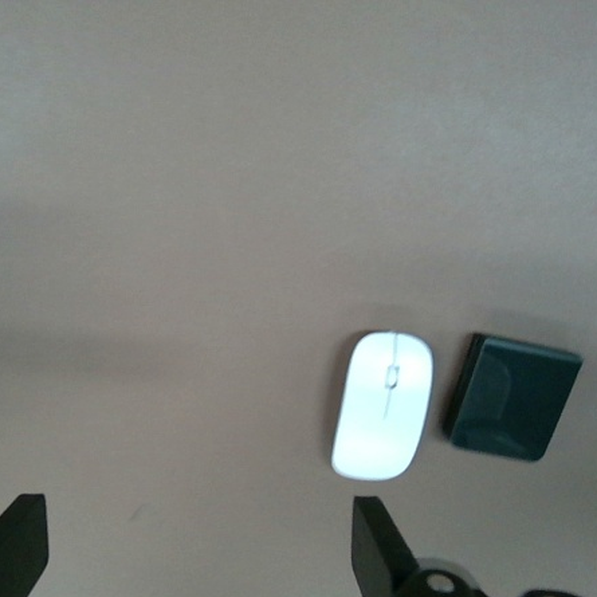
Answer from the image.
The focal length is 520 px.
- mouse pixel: 383,404
